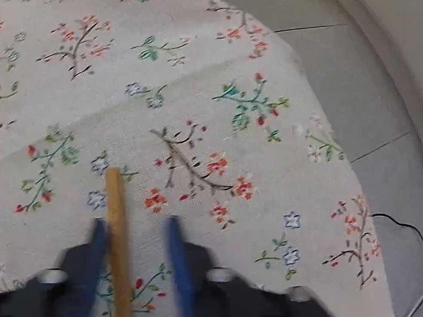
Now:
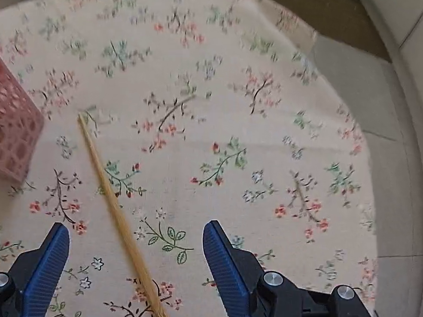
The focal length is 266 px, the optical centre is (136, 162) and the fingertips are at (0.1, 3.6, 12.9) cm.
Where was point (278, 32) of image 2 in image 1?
out of view
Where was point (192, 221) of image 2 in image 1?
[35, 263]
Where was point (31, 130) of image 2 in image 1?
out of view
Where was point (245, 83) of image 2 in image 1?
[59, 45]
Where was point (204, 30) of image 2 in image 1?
[2, 13]
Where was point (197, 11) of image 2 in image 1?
out of view
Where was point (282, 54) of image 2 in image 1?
out of view
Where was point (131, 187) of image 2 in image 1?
out of view
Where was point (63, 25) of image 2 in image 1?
out of view
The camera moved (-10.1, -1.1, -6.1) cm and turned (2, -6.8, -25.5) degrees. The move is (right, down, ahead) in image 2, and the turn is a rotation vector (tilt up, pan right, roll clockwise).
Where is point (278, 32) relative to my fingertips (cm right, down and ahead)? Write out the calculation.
Same point in image 1: out of view, so can't triangulate
Depth by eye ≈ 23.7 cm
Right of the camera ≈ 15.6 cm
Down from the camera ≈ -14.3 cm
Offset = (right, down, depth) - fingertips = (15.6, -14.3, 23.7) - (0.1, 3.6, 12.9) = (15.5, -17.9, 10.8) cm
Would the fingertips close on that exact spot? no
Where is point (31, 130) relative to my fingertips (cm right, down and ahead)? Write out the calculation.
Same point in image 1: out of view, so can't triangulate
Depth by eye ≈ 22.3 cm
Right of the camera ≈ -9.4 cm
Down from the camera ≈ -2.9 cm
Offset = (right, down, depth) - fingertips = (-9.4, -2.9, 22.3) - (0.1, 3.6, 12.9) = (-9.5, -6.5, 9.4) cm
Would the fingertips close on that exact spot? no
